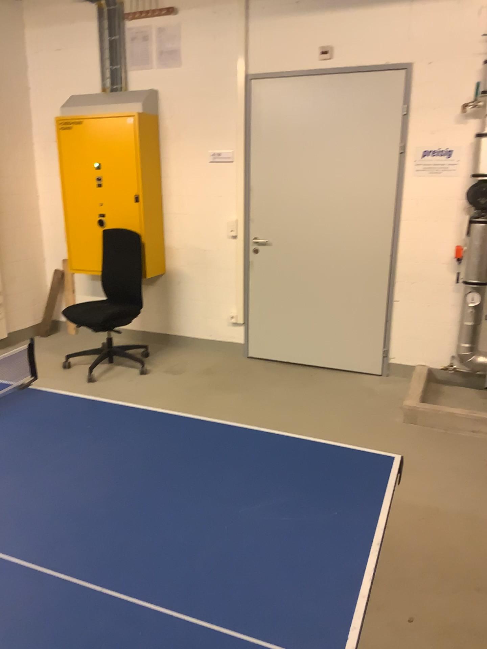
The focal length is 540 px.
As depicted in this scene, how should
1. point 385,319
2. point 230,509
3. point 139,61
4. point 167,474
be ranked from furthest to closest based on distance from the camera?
point 139,61 → point 385,319 → point 167,474 → point 230,509

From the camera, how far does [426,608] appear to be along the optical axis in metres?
1.96

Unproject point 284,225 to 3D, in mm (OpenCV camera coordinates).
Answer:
(327, -721, 4230)

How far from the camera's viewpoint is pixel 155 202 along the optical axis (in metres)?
4.59

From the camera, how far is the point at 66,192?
457cm

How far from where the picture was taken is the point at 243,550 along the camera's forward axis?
1144mm

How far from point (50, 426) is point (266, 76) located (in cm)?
326

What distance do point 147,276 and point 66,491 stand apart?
3572 millimetres

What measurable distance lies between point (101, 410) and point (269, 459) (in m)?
0.62

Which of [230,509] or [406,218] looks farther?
[406,218]

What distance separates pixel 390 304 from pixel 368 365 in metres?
0.52

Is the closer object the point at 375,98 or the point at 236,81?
the point at 375,98

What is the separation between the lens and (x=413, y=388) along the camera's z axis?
11.4 ft

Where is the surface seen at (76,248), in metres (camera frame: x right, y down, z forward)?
(-1.45, -0.60, 4.68)

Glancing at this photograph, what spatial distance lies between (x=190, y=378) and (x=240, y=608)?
10.7ft

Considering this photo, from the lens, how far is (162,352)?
4.71m

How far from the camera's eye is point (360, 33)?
3.72 m

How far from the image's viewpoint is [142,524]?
1225 mm

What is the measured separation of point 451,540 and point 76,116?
158 inches

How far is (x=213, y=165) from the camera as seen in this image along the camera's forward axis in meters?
4.35

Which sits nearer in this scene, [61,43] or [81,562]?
[81,562]

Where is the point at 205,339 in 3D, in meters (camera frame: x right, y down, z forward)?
(-0.33, 0.20, 4.81)

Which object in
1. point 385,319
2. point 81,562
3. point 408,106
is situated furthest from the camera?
point 385,319
